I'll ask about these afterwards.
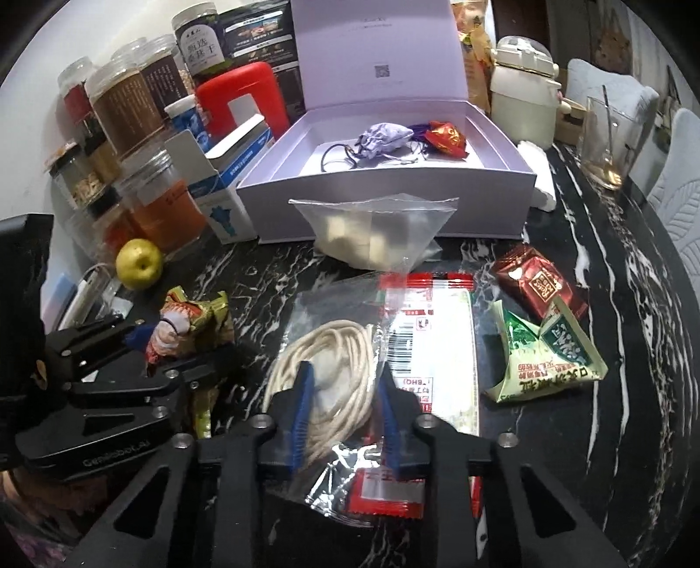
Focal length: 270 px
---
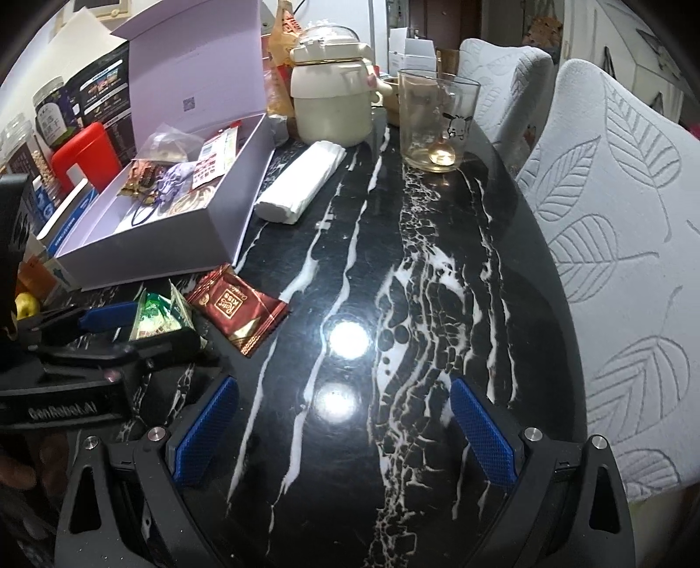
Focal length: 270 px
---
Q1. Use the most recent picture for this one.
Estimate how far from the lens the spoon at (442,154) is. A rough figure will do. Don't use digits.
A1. two hundred forty-two millimetres

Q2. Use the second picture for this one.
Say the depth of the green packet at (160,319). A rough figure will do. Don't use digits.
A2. one hundred fifty-five millimetres

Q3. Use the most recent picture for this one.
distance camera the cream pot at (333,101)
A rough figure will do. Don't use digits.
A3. two hundred thirty-nine millimetres

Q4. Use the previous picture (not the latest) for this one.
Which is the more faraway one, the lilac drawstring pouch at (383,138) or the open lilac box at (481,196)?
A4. the lilac drawstring pouch

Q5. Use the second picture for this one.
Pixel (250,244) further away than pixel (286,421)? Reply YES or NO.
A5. YES

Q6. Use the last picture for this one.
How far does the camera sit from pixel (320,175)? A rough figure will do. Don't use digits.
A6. two hundred thirty-nine millimetres

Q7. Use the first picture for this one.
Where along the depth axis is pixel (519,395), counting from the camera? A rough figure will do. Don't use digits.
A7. one hundred three millimetres

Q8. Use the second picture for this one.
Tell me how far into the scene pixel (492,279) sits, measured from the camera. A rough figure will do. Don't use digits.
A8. one hundred seventy-seven millimetres

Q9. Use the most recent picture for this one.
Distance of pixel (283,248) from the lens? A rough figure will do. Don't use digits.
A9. two hundred five millimetres

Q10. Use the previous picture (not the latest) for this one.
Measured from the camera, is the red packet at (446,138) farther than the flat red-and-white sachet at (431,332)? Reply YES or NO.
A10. YES

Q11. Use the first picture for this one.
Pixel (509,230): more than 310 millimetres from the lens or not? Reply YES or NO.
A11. NO

